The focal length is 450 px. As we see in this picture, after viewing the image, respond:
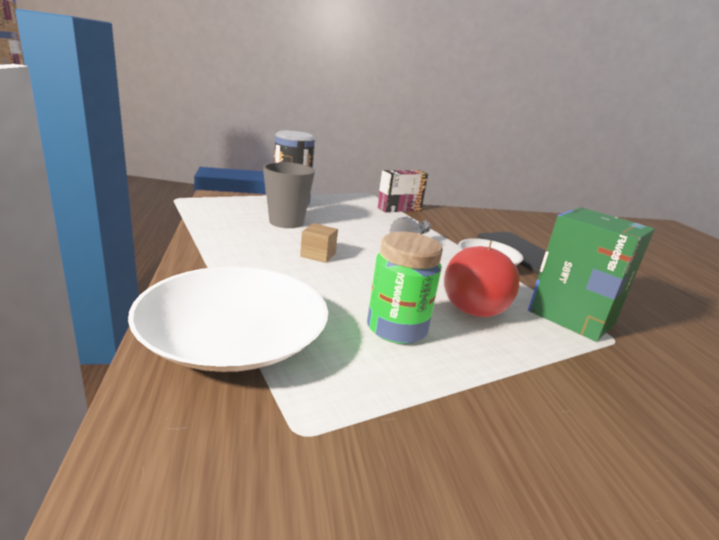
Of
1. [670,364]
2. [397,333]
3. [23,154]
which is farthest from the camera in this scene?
[23,154]

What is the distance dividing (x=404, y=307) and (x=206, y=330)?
0.608ft

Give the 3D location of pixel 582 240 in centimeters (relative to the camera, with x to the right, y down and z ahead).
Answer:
(23.6, -3.1, 47.8)

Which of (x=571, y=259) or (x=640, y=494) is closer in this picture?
(x=640, y=494)

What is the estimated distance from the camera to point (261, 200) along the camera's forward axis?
806mm

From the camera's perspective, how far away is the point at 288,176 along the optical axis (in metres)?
0.648

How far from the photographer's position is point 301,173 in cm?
71.4

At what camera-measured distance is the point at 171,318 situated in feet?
1.373

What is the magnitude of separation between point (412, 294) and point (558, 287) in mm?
199

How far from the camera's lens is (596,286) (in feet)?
1.570

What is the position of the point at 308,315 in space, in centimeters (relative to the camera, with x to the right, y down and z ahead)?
(-4.9, 4.4, 43.7)

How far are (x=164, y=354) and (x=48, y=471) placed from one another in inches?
27.43

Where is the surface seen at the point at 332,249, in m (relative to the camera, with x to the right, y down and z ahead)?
(-0.037, -0.027, 0.606)

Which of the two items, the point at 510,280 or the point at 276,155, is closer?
the point at 510,280

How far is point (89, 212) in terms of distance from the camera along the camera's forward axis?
1490 millimetres

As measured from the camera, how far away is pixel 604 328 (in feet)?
1.623

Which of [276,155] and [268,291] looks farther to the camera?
[276,155]

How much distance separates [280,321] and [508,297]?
0.238m

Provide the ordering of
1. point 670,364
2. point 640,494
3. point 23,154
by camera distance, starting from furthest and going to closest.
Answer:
point 23,154, point 670,364, point 640,494

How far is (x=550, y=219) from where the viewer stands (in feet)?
3.027

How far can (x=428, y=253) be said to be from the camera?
40.5 cm

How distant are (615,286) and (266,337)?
0.356 metres

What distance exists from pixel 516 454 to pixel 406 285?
0.528ft
